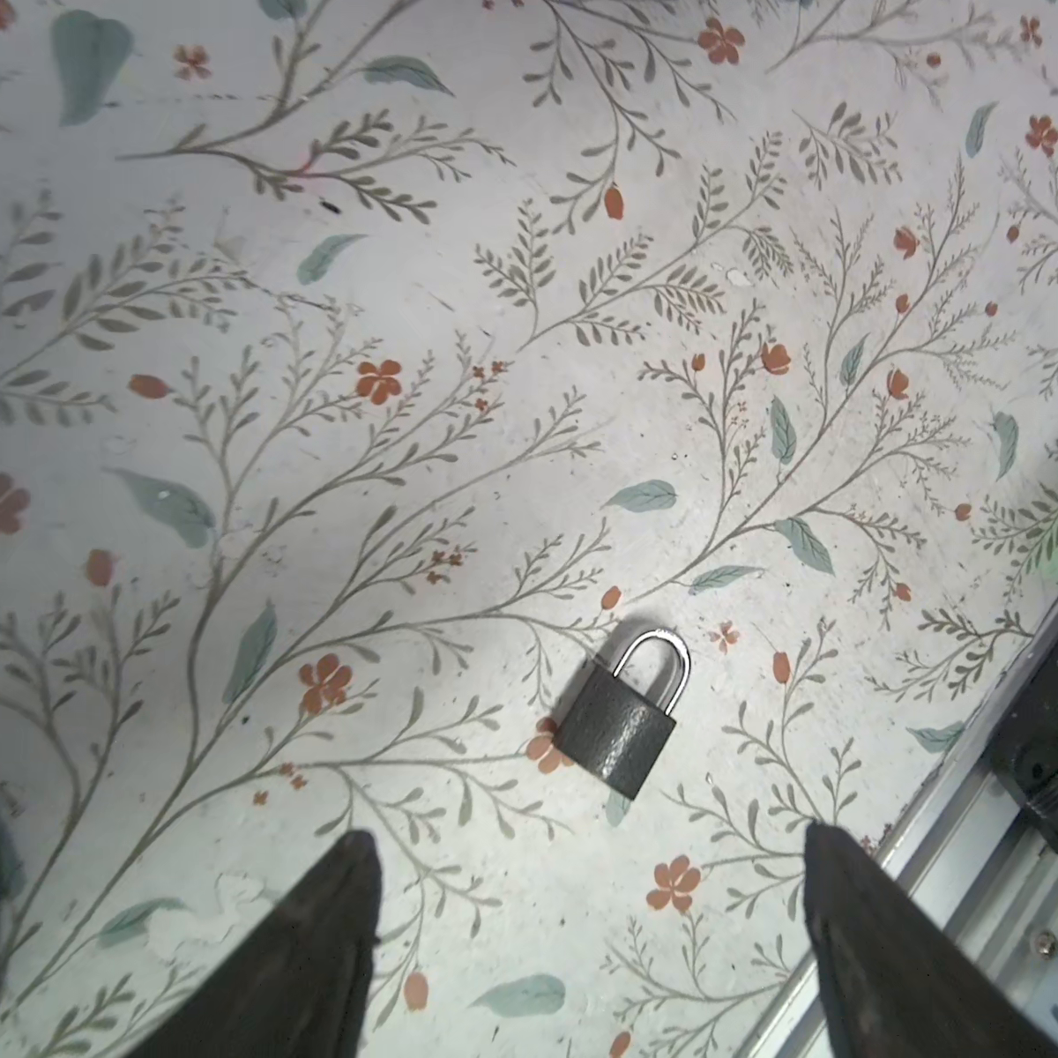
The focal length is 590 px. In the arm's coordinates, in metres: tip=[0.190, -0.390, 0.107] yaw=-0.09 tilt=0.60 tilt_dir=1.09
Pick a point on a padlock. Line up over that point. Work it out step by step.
Padlock: at (612, 736)
Going straight down, the gripper lands at: (514, 720)
Error right in the picture ≈ 0.030 m
Error up in the picture ≈ -0.004 m
Picture right, in the arm's axes = (cos(yaw), sin(yaw)) = (cos(-0.09), sin(-0.09)) = (0.996, -0.090)
Picture up, in the arm's axes = (-sin(yaw), cos(yaw)) = (0.090, 0.996)
Move = error right · picture right + error up · picture up = 0.030 · (0.996, -0.090) + (-0.004) · (0.090, 0.996) = (0.030, -0.007) m
Goal = tip + move = (0.190, -0.390) + (0.030, -0.007) = (0.220, -0.397) m
Length of the move = √(0.030² + (-0.007)²) = 0.031 m
Lined up to begin with (within 0.02 m)? 0.031 ≥ 0.02, so no
